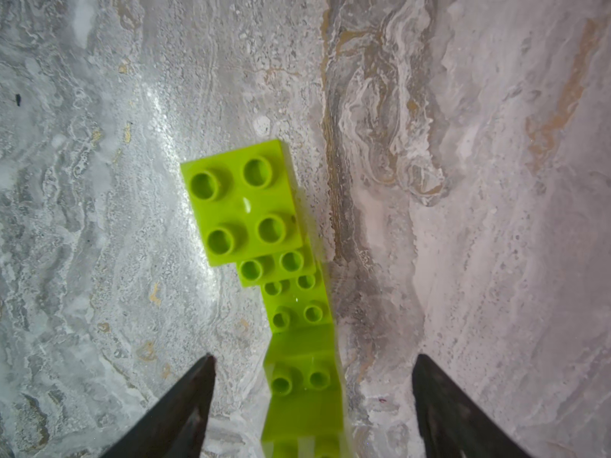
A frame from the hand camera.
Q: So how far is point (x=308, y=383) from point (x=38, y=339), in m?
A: 0.215 metres
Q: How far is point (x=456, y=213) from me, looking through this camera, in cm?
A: 14.9 centimetres
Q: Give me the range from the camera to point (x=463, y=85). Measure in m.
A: 0.136 metres
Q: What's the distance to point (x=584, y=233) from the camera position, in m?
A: 0.146 metres
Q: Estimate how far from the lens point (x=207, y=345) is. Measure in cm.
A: 18.2 centimetres
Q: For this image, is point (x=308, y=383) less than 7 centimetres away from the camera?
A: no
